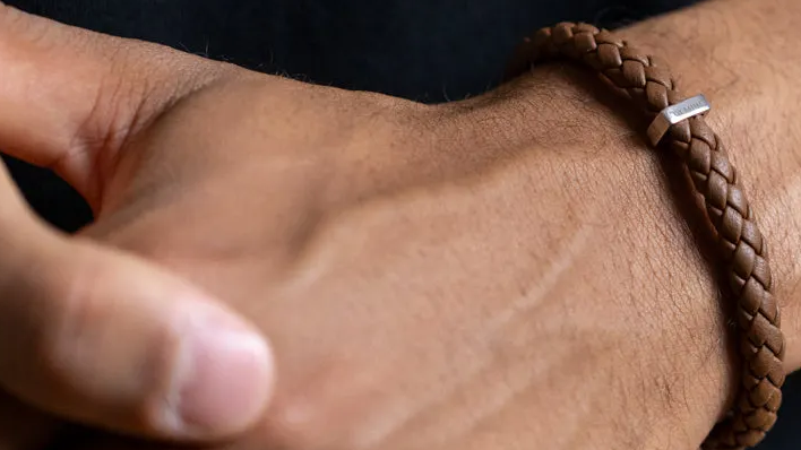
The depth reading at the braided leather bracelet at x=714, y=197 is 34.5 centimetres.
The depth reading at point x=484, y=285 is 33.1 centimetres.
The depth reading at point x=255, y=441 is 31.5 centimetres.
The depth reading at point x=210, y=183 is 32.5 centimetres.
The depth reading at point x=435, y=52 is 42.6 centimetres.
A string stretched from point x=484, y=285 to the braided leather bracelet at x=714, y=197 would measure 3.7 centimetres.
